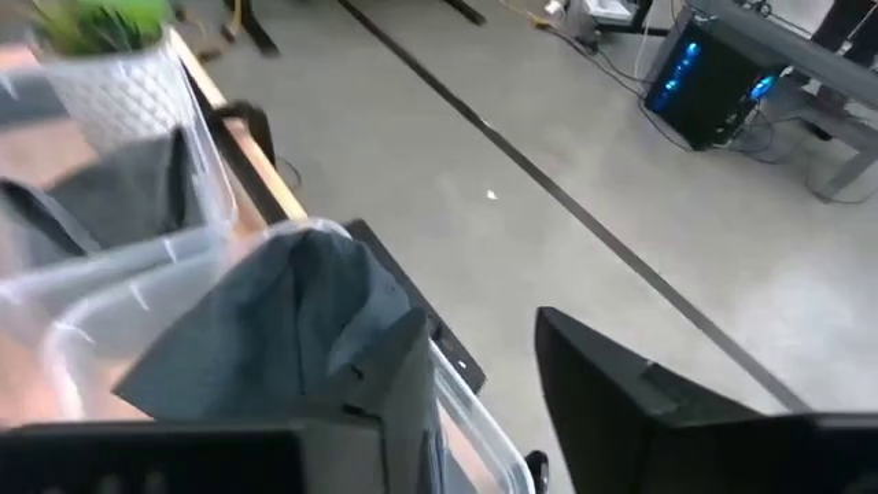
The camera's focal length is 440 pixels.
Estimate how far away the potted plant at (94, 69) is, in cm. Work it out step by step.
Physical size ≈ 12.1 cm
Edges: (49, 80), (172, 52)
Apparent size = √((172 − 49)² + (80 − 52)²) = 126 px
Depth = focal length × physical size ÷ apparent size = 440 × 12.1 ÷ 126 = 42.3 cm
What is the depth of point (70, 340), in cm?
24.9
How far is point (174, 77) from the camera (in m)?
0.45
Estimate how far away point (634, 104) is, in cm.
258.3
